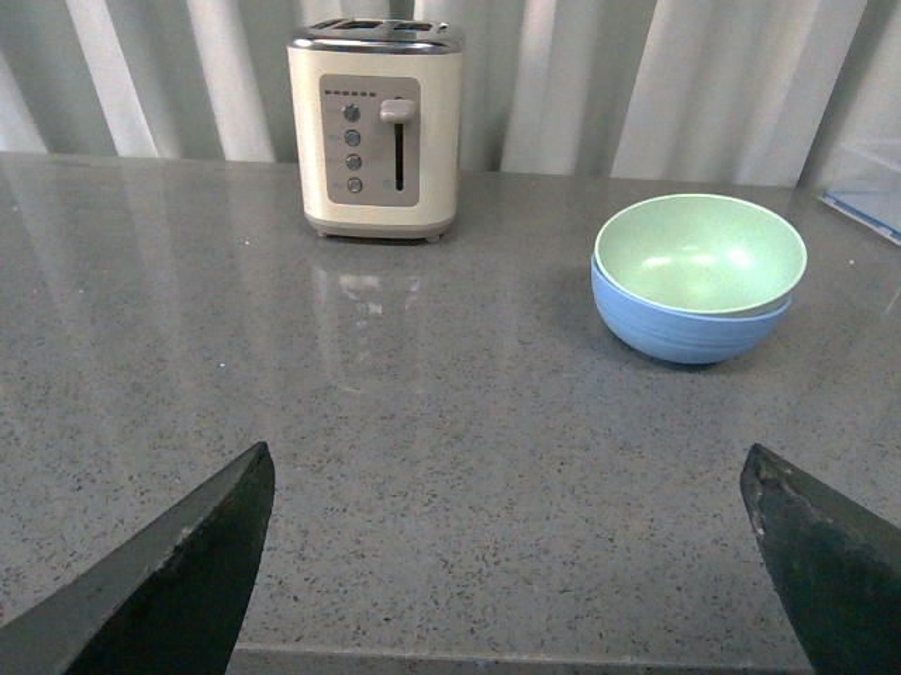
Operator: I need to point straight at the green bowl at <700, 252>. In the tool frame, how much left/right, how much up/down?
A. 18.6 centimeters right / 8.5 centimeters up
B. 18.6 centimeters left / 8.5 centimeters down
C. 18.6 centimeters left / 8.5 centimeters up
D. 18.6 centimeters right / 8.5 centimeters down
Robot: D. 18.6 centimeters right / 8.5 centimeters down
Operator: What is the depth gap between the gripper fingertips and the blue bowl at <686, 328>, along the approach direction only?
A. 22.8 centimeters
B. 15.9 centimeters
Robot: A. 22.8 centimeters
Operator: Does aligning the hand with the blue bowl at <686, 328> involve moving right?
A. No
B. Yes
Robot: B. Yes
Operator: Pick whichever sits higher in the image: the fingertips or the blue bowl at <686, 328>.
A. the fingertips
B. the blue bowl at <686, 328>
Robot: B. the blue bowl at <686, 328>
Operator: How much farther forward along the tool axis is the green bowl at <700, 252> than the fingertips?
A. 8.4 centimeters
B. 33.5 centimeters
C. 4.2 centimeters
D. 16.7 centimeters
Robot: B. 33.5 centimeters
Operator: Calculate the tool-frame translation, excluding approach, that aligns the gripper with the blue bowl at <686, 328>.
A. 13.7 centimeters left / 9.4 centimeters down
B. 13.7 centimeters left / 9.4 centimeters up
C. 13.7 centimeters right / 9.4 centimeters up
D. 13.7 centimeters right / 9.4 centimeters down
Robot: D. 13.7 centimeters right / 9.4 centimeters down
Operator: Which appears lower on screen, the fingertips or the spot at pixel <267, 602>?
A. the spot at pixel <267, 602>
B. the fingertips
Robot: A. the spot at pixel <267, 602>
